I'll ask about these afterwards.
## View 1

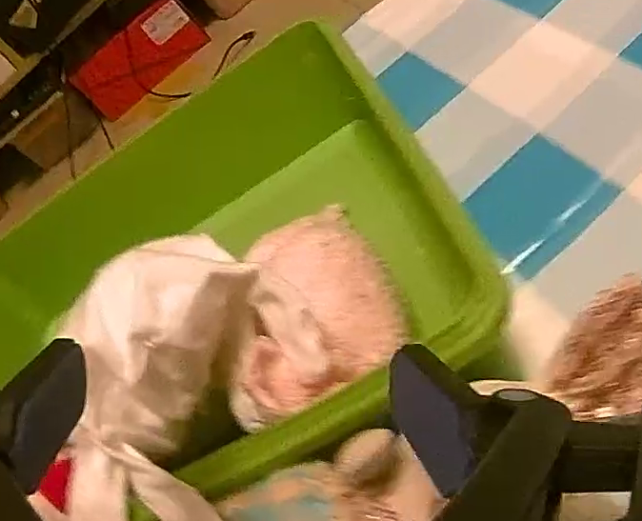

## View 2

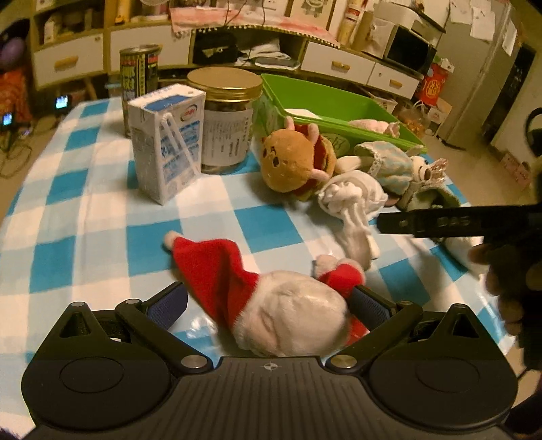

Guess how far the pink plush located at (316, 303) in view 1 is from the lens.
About 230 mm from the camera.
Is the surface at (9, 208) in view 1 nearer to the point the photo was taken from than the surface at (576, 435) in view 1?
Nope
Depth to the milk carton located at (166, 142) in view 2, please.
I'd estimate 198 mm.
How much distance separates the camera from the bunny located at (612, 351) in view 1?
Approximately 185 mm.
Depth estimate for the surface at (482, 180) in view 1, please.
The depth is 307 mm.
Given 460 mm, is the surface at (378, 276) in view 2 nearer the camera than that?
Yep
